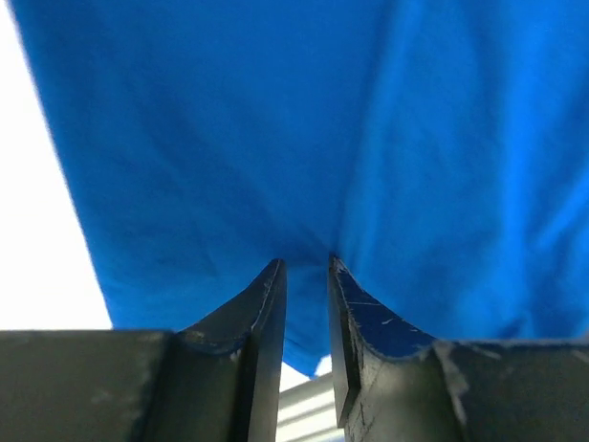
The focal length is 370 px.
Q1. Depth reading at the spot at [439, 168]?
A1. approximately 121 millimetres

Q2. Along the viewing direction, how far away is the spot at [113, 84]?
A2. approximately 104 millimetres

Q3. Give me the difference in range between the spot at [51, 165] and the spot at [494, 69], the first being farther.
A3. approximately 40 millimetres

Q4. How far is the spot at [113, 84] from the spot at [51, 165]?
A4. approximately 55 millimetres

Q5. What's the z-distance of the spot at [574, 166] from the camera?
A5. approximately 116 millimetres

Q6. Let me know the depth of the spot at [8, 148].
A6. approximately 137 millimetres

